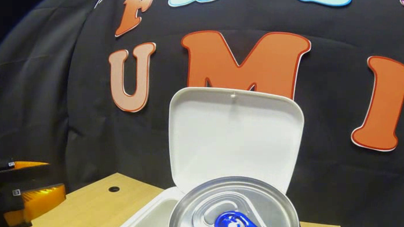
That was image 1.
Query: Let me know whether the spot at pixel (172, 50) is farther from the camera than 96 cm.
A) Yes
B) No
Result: B)
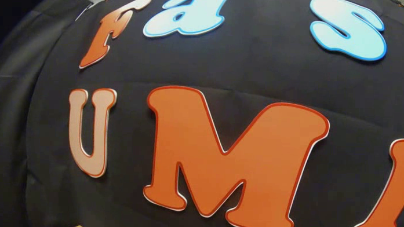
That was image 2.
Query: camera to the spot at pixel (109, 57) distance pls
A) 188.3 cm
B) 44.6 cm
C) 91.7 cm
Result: B)
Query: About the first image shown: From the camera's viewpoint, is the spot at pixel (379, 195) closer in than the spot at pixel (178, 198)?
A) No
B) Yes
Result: A)
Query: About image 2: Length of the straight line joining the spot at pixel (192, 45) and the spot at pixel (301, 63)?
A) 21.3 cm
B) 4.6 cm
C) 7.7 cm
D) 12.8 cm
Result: A)
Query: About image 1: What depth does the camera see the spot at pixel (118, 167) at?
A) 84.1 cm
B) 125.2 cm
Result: A)
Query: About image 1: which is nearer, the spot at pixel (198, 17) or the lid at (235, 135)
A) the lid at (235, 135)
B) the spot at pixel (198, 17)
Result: A)
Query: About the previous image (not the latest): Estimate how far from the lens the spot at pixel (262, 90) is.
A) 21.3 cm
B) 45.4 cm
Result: B)
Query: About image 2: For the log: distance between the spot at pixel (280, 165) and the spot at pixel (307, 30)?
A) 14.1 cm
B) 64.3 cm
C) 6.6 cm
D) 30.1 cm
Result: D)
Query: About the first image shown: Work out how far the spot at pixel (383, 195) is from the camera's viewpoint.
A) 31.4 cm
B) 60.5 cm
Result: A)
